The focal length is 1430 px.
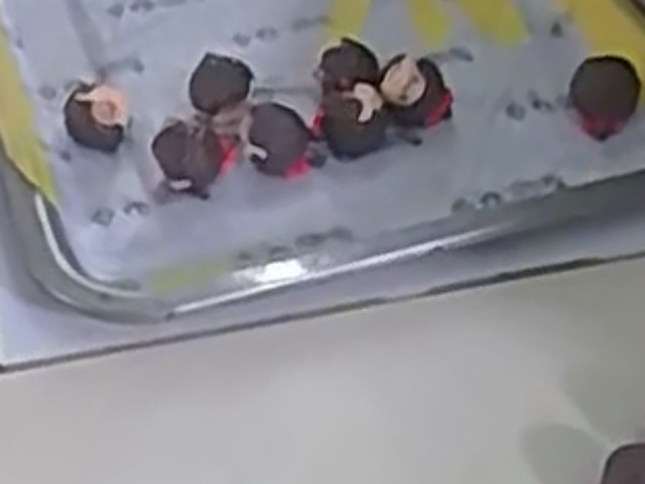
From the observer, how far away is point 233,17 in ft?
1.994

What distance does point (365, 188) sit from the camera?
525 millimetres

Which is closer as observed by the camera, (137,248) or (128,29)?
(137,248)

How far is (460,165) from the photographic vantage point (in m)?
0.543

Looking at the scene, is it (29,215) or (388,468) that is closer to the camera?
(388,468)

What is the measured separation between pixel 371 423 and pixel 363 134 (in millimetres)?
130

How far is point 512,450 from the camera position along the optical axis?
44.2 cm

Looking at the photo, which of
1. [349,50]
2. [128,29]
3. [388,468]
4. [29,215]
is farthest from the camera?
[128,29]

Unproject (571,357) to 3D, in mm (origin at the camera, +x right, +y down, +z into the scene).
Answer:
(80, 37, 466)

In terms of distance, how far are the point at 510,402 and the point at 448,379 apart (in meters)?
0.022

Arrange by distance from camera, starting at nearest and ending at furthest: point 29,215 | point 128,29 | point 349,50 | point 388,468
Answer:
point 388,468, point 29,215, point 349,50, point 128,29

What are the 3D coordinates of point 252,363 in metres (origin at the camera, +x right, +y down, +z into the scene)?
(-0.023, 0.040, 0.468)

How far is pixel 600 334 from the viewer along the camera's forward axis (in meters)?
0.476

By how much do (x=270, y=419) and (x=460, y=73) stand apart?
0.198 m

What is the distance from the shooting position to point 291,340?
475 mm

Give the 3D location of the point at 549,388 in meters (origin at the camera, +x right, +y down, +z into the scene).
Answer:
(0.072, 0.046, 0.458)

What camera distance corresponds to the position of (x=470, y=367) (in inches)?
18.41

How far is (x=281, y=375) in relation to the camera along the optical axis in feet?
1.524

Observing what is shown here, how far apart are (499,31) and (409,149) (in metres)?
0.101

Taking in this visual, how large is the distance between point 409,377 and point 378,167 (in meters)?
0.102

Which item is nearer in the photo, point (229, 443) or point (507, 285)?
point (229, 443)

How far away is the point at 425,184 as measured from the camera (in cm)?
52.8

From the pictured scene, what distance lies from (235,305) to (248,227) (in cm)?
5.2
